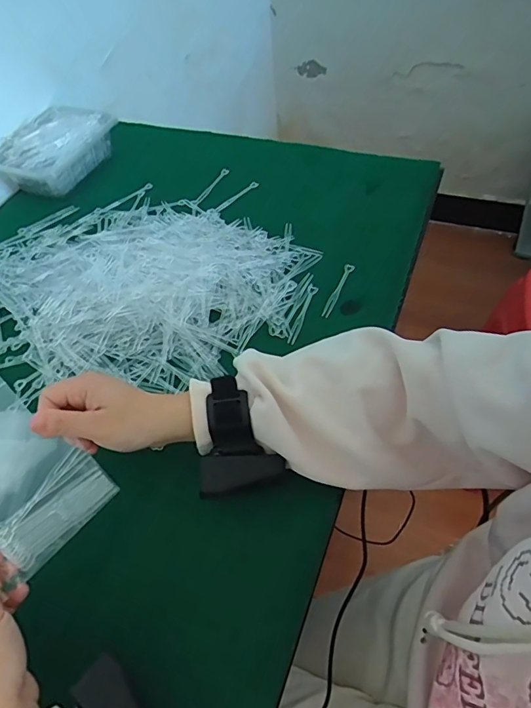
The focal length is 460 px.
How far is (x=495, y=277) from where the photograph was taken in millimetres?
1519

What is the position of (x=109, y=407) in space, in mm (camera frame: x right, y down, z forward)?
(-126, 43, 369)

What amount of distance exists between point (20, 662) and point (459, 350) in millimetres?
375

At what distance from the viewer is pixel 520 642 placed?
9.94 inches

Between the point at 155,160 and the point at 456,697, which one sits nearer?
the point at 456,697

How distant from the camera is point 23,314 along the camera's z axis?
535mm

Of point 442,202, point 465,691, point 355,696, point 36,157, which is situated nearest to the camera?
point 465,691

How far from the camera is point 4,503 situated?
41.9 centimetres

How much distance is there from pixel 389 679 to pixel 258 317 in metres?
0.41

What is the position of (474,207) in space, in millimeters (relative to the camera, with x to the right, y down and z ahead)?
(724, -507, 1581)

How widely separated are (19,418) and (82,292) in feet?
0.50

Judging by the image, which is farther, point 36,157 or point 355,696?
point 36,157

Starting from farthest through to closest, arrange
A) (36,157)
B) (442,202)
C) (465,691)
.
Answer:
(442,202), (36,157), (465,691)

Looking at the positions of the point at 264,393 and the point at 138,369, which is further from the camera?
the point at 138,369

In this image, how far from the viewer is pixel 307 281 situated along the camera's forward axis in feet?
1.77

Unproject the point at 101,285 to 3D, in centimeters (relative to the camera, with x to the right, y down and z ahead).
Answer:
(-18.7, -7.8, 52.2)

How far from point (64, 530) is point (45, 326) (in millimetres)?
246

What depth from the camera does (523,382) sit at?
299 mm

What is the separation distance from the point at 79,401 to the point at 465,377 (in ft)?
0.99

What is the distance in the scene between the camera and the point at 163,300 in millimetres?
508

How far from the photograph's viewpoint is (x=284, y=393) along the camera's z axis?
380 mm

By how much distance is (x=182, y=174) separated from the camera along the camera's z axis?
0.77m

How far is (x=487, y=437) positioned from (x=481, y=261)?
1375 mm
